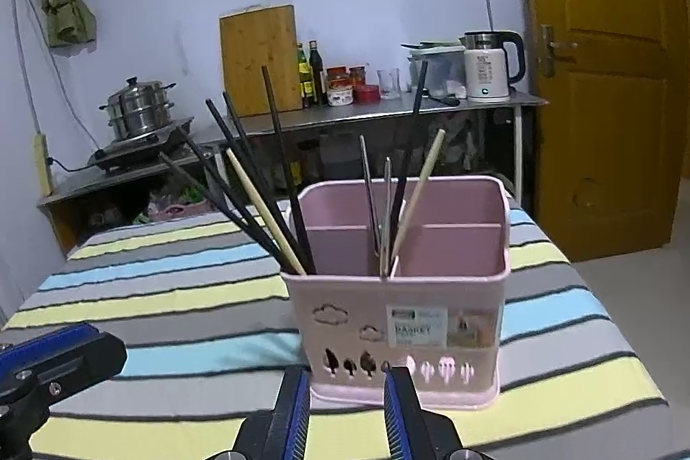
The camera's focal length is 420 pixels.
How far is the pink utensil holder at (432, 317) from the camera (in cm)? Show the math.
True size ≈ 13.7 cm
Edges: (288, 292), (504, 292)
Apparent size = 504 − 288 = 216 px
Depth = focal length × true size ÷ apparent size = 420 × 13.7 ÷ 216 = 26.6 cm
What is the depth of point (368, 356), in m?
0.290
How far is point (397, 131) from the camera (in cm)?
162.4
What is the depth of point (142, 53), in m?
1.445
